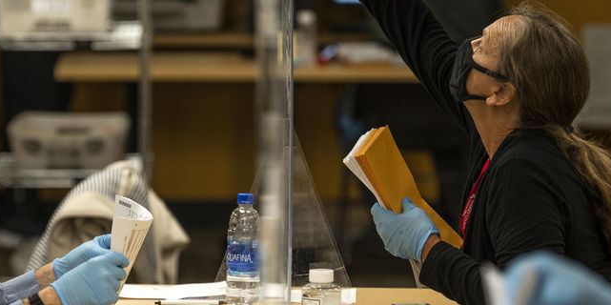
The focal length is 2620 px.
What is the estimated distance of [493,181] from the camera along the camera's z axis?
14.9ft

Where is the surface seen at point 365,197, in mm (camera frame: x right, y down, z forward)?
(250, 189, 10949)

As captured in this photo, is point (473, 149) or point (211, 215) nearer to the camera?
point (473, 149)

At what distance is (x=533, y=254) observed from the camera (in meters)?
4.25

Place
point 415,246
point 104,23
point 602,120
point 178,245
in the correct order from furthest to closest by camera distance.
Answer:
point 602,120 > point 104,23 > point 178,245 > point 415,246

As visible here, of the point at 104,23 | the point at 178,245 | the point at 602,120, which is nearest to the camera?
the point at 178,245

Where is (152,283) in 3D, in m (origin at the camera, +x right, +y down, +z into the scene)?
(-0.37, 0.32, 6.31)

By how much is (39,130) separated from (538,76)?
6.11 m

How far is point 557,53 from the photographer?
466 cm

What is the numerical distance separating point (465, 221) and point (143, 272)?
5.29 feet

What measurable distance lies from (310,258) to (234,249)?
0.45m

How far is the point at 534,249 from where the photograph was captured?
14.0ft

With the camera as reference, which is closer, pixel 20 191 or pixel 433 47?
pixel 433 47

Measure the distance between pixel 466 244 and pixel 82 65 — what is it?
6.52 m

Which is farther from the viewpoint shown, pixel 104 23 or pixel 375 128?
pixel 104 23

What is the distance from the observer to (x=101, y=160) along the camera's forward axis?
10555 mm

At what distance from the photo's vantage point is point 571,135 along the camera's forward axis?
4688mm

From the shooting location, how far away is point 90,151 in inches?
415

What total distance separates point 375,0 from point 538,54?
926mm

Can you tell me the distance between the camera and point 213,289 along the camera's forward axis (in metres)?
5.53

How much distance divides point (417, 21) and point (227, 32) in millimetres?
6834

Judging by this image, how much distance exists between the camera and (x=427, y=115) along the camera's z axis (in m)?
11.0

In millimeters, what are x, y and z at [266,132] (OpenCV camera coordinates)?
(-53, -26, 3543)
